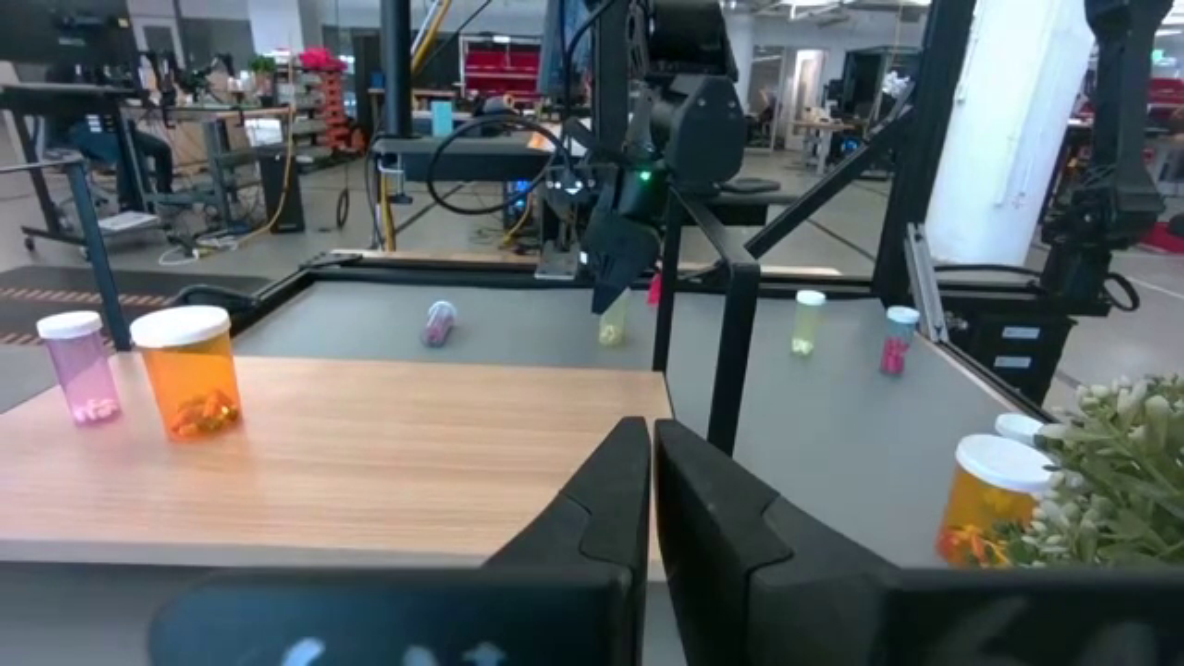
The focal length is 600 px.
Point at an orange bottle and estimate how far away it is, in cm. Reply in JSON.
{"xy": [191, 370], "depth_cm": 33.7}
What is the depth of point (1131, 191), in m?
0.706
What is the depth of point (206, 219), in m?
3.280
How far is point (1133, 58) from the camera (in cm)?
67.4
